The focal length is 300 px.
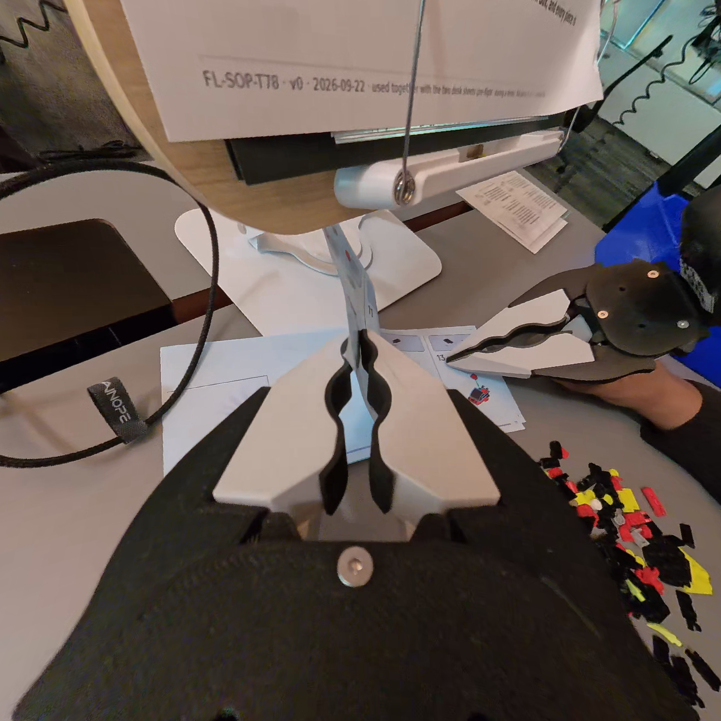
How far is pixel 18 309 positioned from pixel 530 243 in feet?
1.77

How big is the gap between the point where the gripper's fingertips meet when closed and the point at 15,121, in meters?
1.92

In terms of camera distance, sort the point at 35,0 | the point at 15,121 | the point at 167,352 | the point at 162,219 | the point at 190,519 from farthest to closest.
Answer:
the point at 35,0, the point at 15,121, the point at 162,219, the point at 167,352, the point at 190,519

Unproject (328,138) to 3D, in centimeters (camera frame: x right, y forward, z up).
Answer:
(-1.0, 9.3, 6.8)

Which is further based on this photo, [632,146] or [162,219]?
[632,146]

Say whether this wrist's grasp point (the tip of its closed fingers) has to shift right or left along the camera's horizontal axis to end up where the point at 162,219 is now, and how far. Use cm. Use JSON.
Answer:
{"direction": "left", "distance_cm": 16.4}

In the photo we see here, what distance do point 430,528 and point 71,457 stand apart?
0.17 metres

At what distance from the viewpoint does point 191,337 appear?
0.21m

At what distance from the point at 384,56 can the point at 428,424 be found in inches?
4.34

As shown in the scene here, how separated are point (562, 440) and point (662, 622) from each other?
0.13 m

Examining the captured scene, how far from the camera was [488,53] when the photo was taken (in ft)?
0.41

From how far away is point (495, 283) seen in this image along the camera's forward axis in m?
0.36

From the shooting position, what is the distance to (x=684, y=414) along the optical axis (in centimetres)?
27.1

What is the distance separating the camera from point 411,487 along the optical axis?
0.07 metres

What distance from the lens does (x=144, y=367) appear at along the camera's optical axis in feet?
0.61

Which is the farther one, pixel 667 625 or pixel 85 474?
pixel 667 625

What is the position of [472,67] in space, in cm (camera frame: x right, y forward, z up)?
(4.5, 12.3, 11.9)

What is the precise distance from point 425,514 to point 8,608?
18.1 centimetres

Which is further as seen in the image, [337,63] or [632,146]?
[632,146]

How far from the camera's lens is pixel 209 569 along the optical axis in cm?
5.0

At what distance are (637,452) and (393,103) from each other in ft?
1.17

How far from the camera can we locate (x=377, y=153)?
10.8 cm

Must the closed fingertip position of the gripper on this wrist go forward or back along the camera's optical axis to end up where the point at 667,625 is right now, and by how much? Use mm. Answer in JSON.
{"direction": "forward", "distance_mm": 55}

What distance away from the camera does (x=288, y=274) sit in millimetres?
258

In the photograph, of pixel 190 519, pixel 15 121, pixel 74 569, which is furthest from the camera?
pixel 15 121

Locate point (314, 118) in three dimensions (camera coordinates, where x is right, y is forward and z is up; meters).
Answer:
(-0.013, 0.084, 0.067)

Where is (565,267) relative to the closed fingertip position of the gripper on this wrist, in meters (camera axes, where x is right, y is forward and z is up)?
(0.297, 0.287, 0.121)
